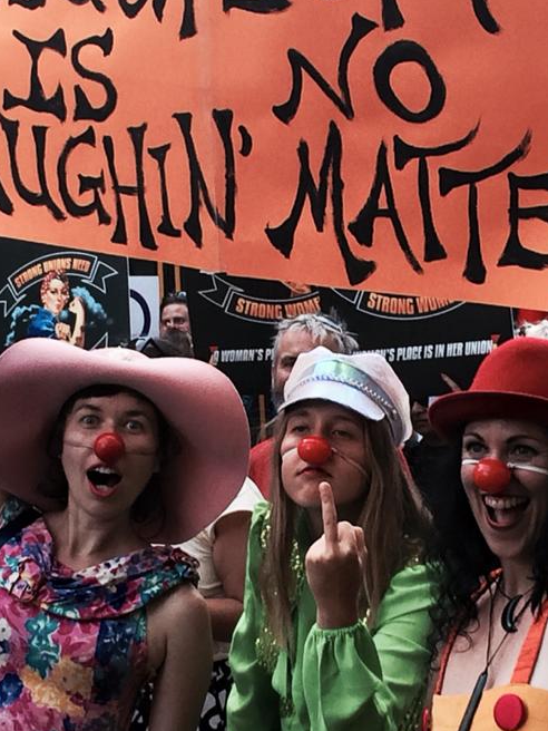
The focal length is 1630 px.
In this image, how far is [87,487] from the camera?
3231mm

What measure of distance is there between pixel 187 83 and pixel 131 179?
0.21 m

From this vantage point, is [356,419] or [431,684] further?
[356,419]

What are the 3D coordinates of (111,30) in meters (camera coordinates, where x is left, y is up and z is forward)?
(0.31, 0.64, 3.09)

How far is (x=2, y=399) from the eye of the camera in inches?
132

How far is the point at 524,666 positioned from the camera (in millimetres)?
2612

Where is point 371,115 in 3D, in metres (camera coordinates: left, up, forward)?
(-0.17, 0.43, 2.80)

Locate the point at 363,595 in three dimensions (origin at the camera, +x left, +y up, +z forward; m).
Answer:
(-0.18, -0.47, 3.33)

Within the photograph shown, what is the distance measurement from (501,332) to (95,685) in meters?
3.12

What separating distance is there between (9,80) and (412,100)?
0.85m

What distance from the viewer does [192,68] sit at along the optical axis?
2998 mm

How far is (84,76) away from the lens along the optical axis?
122 inches

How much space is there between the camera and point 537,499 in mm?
2730

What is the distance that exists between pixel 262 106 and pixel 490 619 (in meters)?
0.99

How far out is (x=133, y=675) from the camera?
3089 mm

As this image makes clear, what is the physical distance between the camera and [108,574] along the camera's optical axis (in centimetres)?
314

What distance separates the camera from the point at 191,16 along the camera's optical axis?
9.87 feet

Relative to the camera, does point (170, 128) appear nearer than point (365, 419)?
Yes

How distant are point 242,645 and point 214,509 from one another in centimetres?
30

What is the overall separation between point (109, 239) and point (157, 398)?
45cm
